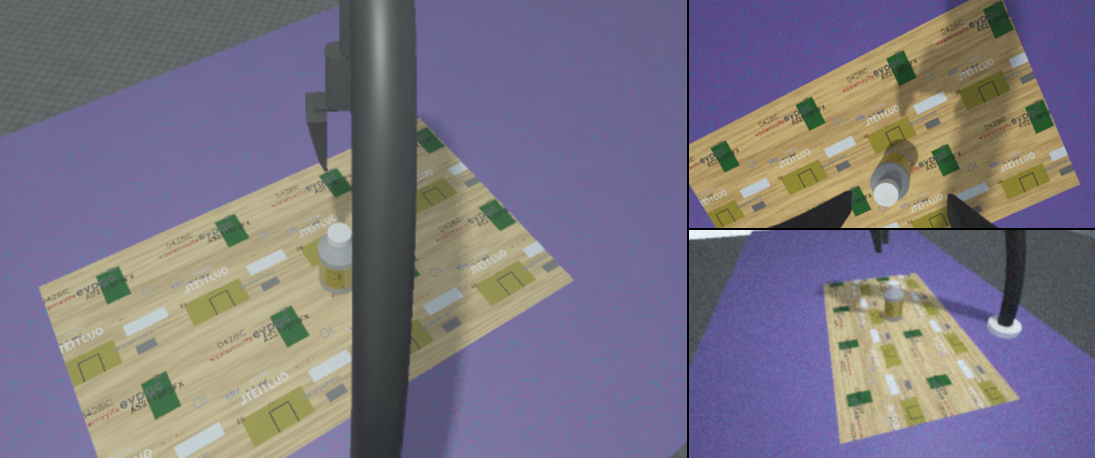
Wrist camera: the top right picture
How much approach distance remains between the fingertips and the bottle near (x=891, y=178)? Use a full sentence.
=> Along the tool axis, the bottle near (x=891, y=178) sits beyond the tool tip by 10.1 cm.
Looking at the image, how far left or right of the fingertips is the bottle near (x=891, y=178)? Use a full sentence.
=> I need to move sideways to line up with the bottle near (x=891, y=178), and the move is 1.9 cm to the left.
